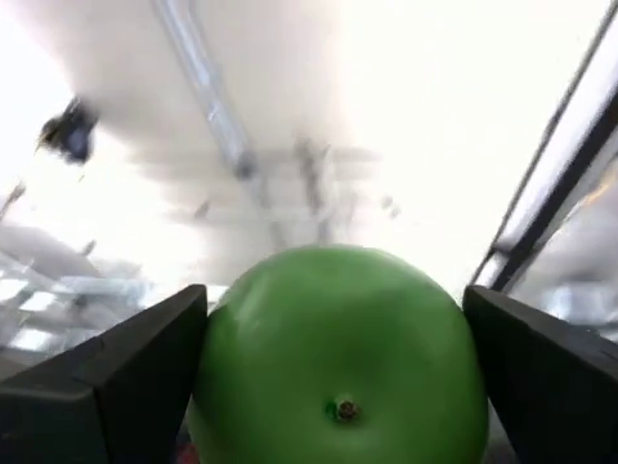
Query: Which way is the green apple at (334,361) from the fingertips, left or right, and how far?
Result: Left 4 millimetres
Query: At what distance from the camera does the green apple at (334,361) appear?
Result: Approximately 84 millimetres
